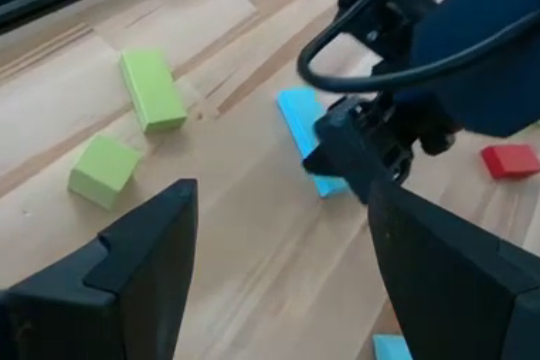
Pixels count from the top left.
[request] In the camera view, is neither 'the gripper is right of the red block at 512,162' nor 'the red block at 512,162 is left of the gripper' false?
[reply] no
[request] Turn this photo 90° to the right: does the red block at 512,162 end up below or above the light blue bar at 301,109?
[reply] below
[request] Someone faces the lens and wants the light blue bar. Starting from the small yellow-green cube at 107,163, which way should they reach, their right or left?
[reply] left
